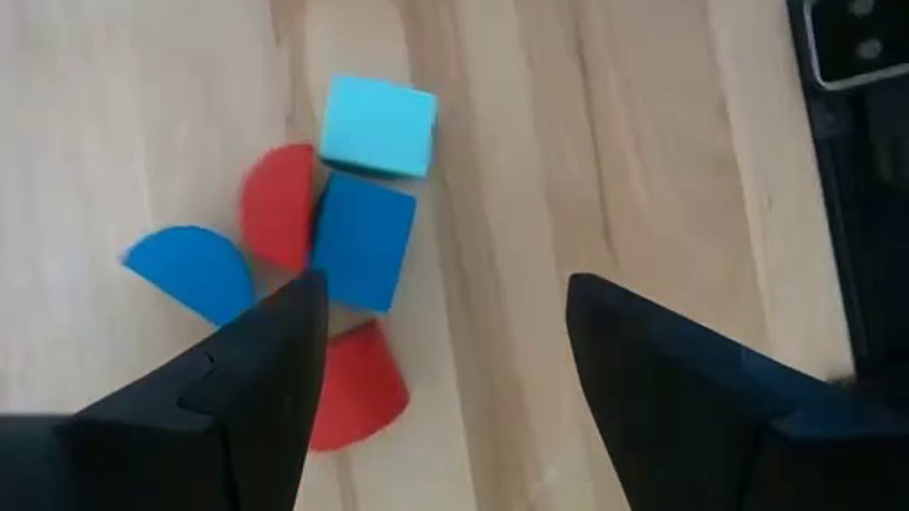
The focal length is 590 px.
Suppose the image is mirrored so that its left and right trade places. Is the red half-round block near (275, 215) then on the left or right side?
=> Right.
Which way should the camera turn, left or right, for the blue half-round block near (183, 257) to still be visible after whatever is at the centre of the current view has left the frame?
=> Left.
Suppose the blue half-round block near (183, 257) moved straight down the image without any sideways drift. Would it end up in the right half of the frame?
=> No.
